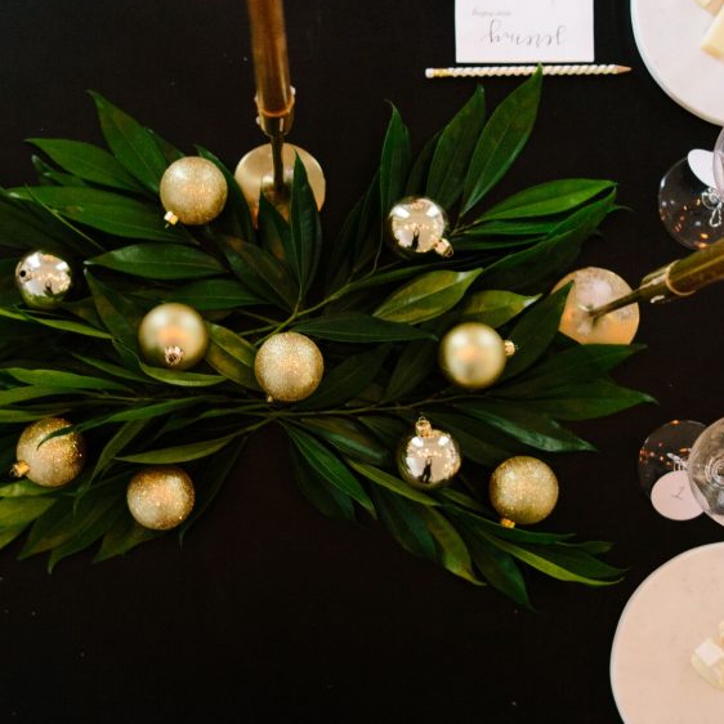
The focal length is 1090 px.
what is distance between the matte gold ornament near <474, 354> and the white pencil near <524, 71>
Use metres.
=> roughly 0.274 metres
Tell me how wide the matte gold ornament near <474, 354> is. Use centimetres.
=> Close to 6.3 centimetres.
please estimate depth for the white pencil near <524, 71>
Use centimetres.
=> About 96.6 centimetres.
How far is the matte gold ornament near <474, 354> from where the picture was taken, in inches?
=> Around 34.3 inches.
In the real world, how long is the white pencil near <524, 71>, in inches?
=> It's about 7.1 inches long.
